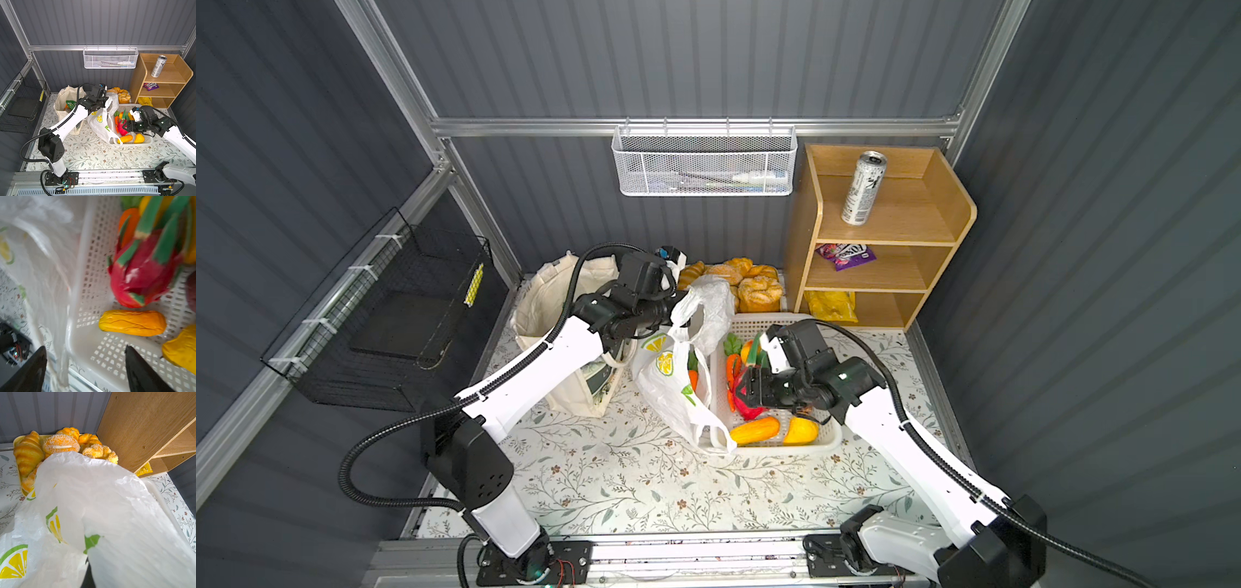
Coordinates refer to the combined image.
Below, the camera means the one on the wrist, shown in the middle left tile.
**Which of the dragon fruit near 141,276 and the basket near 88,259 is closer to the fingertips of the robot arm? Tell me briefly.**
It would be the dragon fruit.

